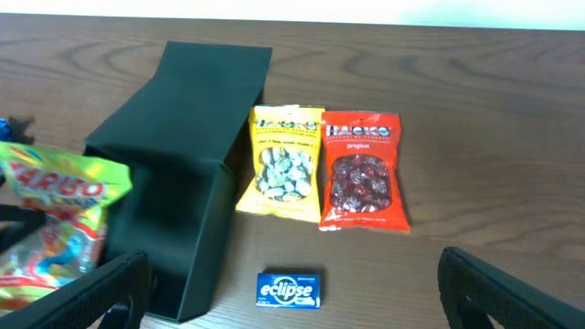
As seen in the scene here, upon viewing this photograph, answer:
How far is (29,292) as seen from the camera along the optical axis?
0.279 meters

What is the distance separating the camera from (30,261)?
10.93 inches

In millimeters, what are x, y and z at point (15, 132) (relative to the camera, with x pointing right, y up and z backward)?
(-480, 53, -515)

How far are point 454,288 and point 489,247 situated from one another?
35.6 centimetres

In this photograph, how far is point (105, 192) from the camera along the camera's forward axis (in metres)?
0.283

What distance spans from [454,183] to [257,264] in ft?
0.944

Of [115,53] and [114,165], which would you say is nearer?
[114,165]

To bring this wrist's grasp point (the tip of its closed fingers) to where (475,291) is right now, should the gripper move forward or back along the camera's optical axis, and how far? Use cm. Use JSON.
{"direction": "back", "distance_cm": 2.1}

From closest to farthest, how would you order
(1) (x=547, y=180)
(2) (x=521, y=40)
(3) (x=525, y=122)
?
1. (1) (x=547, y=180)
2. (3) (x=525, y=122)
3. (2) (x=521, y=40)

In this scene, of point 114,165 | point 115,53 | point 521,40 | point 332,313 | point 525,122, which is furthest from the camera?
point 115,53

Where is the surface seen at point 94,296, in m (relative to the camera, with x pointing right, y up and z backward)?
(-0.048, -0.033, -0.072)

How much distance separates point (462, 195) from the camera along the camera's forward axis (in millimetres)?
393

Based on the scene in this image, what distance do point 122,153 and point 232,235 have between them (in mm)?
186

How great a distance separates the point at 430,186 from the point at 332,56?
10.20 inches

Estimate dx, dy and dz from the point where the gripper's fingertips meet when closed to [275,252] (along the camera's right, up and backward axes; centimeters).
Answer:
(-1.9, -8.5, -30.2)

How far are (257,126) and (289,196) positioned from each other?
0.115m

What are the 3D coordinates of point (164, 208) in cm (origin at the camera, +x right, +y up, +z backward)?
(-18.2, -6.7, -43.2)

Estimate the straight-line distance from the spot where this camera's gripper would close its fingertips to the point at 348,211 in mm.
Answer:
292

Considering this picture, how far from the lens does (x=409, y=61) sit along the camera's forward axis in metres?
0.473

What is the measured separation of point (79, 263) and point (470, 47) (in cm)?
59.5

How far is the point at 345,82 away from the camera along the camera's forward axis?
0.473 meters

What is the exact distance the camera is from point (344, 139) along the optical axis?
413 millimetres

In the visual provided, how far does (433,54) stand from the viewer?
473 mm

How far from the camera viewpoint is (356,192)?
0.387 metres

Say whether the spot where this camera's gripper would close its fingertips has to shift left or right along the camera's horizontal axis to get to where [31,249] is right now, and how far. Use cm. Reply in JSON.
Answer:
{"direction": "left", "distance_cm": 24.6}

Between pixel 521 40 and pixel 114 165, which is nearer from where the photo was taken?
pixel 114 165
